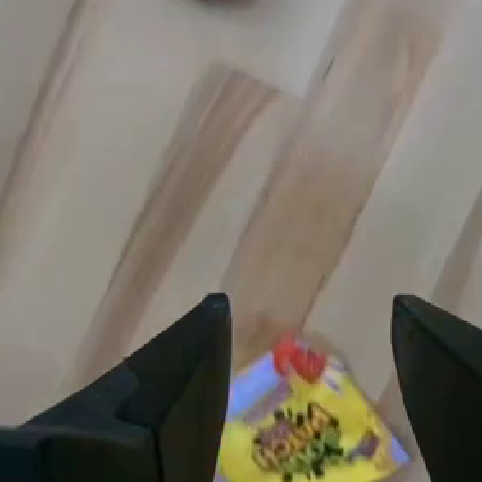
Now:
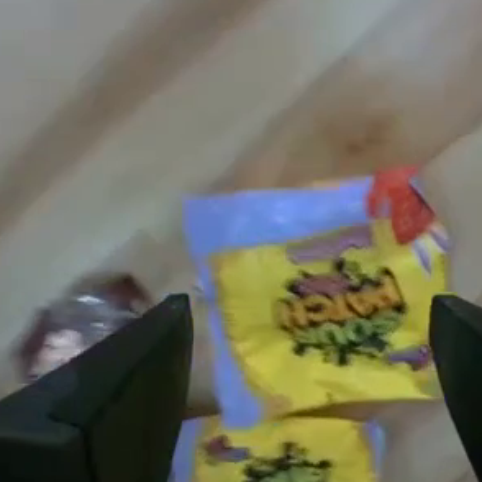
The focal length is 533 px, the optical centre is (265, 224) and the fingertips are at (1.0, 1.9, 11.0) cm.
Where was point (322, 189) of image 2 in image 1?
[246, 373]
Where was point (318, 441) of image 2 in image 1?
out of view
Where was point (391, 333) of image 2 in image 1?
[338, 441]
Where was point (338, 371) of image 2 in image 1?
[319, 481]
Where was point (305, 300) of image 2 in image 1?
[270, 446]
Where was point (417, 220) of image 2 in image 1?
[315, 362]
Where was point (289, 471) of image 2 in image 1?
out of view
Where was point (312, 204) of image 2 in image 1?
[243, 385]
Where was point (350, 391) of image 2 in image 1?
out of view
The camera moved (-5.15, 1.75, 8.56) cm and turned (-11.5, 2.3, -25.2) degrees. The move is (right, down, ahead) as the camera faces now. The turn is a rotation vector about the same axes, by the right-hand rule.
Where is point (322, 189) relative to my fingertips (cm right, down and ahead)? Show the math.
In image 1: (246, 373)
Lens distortion: small
Corrected for the turn = (246, 373) rotated by (11.5, -2.3, 25.2) degrees = (189, 240)
Parallax in x = 189 - 322 = -133 px
Pixels from centre = 189 - 265 = -76 px
Depth = (focal length * move right - pixels from centre * move ahead) / parallax = (533 * (-5.15) - (-76) * 8.56) / (-133) = (-2744.95 - (-650.56)) / (-133) = -2094.39 / (-133) = 15.7 cm
Right of the camera = (x - centre x) * depth / focal length = (322 - 265) * 15.7 / 533 = 1.7 cm
Down from the camera = (y - centre y) * depth / focal length = (189 - 224) * 15.7 / 533 = -1.0 cm
From the fingertips = (right, down, depth) - fingertips = (1.7, -1.0, 15.7) - (1.0, 1.9, 11.0) = (0.7, -2.9, 4.7) cm
Between the fingers? no
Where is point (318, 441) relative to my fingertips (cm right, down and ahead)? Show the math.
In image 1: out of view, so can't triangulate
Estimated depth: about 17.9 cm
Right of the camera = (x - centre x) * depth / focal length = (318 - 265) * 17.9 / 533 = 1.8 cm
Down from the camera = (y - centre y) * depth / focal length = (441 - 224) * 17.9 / 533 = 7.3 cm
From the fingertips = (right, down, depth) - fingertips = (1.8, 7.3, 17.9) - (1.0, 1.9, 11.0) = (0.8, 5.4, 6.9) cm
Between the fingers? no
